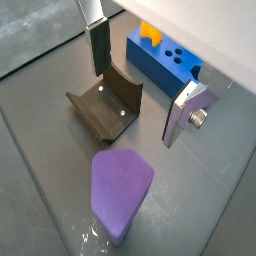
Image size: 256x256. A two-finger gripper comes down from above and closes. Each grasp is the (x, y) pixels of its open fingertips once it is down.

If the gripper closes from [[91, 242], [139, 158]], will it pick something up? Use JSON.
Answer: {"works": false, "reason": "blocked"}

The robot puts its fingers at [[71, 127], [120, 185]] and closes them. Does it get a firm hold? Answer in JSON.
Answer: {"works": false, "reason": "finger_hits_object"}

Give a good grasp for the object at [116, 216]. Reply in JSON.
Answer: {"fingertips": [[88, 162], [147, 232]]}

